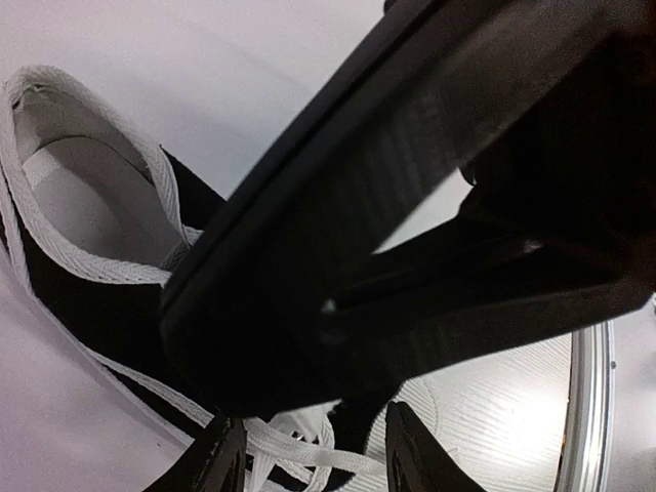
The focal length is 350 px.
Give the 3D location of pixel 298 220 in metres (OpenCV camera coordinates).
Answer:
(-0.002, -0.002, 0.030)

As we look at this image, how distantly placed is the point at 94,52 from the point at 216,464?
0.252m

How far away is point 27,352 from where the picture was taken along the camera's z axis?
115 mm

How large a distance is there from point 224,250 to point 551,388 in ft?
1.197

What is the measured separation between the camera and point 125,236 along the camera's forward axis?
0.128 m

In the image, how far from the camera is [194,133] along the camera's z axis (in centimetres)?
19.7

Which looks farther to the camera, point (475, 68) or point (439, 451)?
point (439, 451)

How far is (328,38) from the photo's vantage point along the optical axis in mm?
302

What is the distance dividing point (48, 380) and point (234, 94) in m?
0.205

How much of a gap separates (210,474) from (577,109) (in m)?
0.095

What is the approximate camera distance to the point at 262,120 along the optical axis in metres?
0.225

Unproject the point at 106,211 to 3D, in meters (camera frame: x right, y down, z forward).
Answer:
(-0.088, -0.012, 0.126)

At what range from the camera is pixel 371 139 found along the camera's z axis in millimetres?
29

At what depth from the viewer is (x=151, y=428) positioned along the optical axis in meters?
0.130

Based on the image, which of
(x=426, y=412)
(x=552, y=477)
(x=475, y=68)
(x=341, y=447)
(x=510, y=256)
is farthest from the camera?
(x=552, y=477)

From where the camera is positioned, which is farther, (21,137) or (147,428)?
(147,428)

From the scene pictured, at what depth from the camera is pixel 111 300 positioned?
93mm
